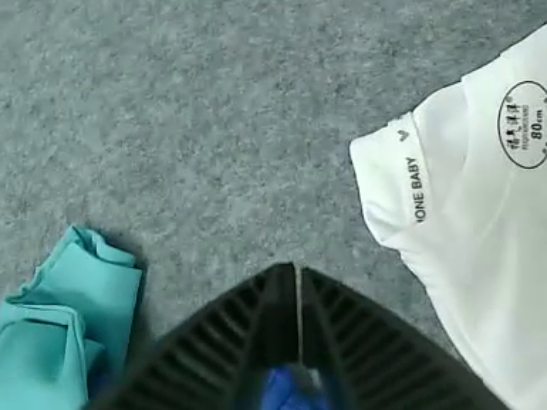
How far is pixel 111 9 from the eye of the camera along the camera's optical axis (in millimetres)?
363

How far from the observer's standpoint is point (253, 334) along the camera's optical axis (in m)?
0.113

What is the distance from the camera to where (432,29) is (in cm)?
28.1

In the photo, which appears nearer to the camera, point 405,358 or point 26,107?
point 405,358

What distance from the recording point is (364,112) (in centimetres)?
28.4

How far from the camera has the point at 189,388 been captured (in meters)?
0.098

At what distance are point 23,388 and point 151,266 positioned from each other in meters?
0.074

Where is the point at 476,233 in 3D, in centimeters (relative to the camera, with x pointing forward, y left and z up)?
(22.7, -7.3, -1.0)

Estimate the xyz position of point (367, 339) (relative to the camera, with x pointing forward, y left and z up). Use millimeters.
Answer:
(109, -16, -23)

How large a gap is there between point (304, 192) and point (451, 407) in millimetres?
199

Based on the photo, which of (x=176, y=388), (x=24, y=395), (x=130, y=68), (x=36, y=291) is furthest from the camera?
(x=130, y=68)

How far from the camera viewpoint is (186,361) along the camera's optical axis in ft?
0.344

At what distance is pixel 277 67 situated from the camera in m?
0.309

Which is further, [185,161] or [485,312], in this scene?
[185,161]

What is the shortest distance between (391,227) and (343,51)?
0.098 meters

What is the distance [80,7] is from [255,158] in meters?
0.154

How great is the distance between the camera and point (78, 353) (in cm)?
26.7

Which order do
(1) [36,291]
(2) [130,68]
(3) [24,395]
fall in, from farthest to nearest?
(2) [130,68], (1) [36,291], (3) [24,395]

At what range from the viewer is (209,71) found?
325 mm

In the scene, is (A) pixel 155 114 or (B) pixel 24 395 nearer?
(B) pixel 24 395

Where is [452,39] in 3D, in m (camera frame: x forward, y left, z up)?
(0.276, -0.079, 0.074)

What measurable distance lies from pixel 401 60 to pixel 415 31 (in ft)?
0.049

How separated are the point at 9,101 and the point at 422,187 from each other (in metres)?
0.252
